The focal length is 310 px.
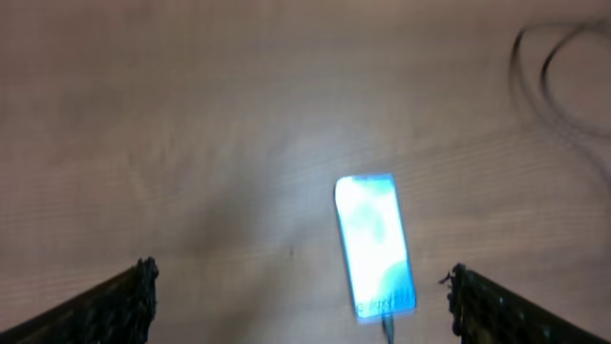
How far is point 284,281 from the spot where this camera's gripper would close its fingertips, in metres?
0.278

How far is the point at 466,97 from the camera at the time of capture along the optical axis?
1.391ft

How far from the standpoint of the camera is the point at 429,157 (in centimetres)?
40.3

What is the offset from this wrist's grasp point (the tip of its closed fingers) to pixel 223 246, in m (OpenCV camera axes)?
(-0.093, 0.050, 0.260)

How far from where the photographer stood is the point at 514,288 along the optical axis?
388 mm

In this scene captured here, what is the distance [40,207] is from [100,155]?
0.272ft

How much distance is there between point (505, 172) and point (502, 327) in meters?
0.406

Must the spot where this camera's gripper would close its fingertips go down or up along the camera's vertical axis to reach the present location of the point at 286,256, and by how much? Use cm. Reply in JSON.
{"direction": "down", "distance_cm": 6.4}

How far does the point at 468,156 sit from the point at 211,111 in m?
0.337

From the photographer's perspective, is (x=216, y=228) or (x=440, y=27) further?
(x=440, y=27)

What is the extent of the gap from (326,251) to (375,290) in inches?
2.83

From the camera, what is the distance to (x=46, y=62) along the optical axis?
14.43 inches

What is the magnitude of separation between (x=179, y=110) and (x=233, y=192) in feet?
0.396

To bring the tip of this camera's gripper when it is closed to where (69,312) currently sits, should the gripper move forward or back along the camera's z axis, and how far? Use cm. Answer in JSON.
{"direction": "back", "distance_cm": 3.1}

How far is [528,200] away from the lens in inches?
16.13

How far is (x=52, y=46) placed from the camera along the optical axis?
371 mm

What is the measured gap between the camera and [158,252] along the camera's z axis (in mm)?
346

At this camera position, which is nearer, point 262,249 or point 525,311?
point 525,311

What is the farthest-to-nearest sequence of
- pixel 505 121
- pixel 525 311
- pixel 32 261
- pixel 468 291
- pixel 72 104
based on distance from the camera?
1. pixel 505 121
2. pixel 72 104
3. pixel 32 261
4. pixel 468 291
5. pixel 525 311

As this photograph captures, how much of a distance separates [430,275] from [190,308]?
283mm

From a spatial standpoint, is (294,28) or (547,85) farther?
(547,85)

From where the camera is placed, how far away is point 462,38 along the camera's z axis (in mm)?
439

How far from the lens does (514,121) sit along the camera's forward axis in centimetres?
42.7

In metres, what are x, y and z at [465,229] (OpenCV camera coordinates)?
(0.202, 0.073, 0.393)

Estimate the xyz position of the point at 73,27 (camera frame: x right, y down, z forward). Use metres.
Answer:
(-0.286, -0.179, 0.378)

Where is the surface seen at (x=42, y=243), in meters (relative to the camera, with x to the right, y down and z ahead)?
(-0.287, 0.077, 0.334)

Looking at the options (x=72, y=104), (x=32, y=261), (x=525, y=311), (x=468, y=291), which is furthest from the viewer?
(x=72, y=104)
